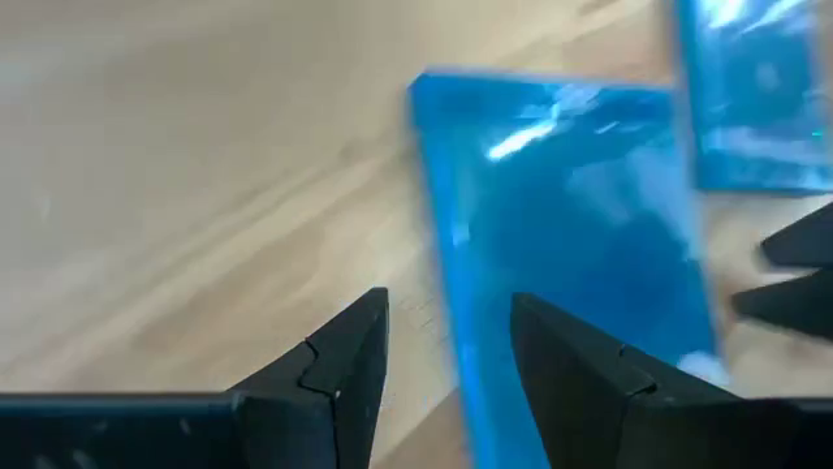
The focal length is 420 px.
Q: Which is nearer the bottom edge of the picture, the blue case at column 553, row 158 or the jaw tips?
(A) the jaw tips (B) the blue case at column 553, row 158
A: A
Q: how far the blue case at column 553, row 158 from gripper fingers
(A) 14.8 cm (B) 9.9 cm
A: B
